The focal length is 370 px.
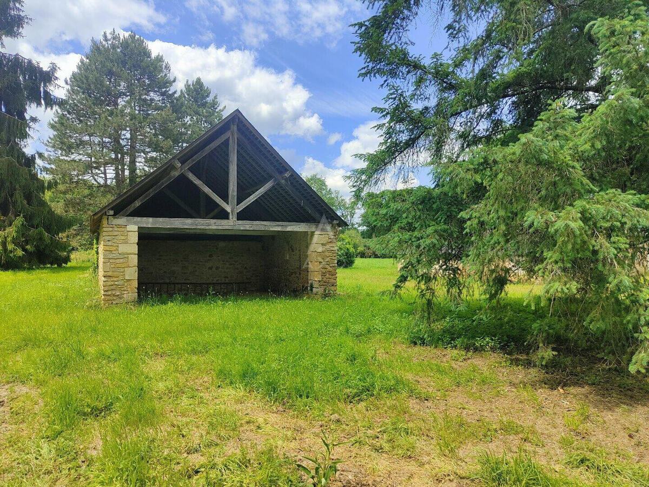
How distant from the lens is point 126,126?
25141mm

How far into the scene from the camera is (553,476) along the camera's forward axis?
2686 millimetres

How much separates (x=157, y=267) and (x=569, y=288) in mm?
12960

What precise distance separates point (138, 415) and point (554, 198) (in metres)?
4.81

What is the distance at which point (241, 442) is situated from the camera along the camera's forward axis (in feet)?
10.1

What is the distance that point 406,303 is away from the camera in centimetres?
960

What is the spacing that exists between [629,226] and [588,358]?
3208 millimetres

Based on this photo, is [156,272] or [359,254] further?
[359,254]

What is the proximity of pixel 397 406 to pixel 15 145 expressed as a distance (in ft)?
74.2

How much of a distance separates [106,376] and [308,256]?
281 inches

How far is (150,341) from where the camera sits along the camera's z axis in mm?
6008

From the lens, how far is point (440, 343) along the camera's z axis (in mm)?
6402

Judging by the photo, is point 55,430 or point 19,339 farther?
point 19,339

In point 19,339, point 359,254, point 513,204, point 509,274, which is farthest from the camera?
point 359,254

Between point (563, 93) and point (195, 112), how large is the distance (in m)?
28.0

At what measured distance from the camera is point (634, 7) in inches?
187

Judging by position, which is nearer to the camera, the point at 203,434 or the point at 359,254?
the point at 203,434

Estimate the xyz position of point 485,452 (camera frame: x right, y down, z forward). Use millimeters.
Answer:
(1269, 1644, 2920)

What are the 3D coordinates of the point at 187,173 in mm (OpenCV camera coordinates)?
(-3368, -1714, 9133)

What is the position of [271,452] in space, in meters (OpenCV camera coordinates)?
(-0.41, 1.63, 2.89)

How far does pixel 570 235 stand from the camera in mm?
3506

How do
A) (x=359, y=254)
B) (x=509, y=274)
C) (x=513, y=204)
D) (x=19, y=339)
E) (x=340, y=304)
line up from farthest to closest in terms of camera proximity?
1. (x=359, y=254)
2. (x=340, y=304)
3. (x=19, y=339)
4. (x=509, y=274)
5. (x=513, y=204)

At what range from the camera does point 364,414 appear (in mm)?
3639
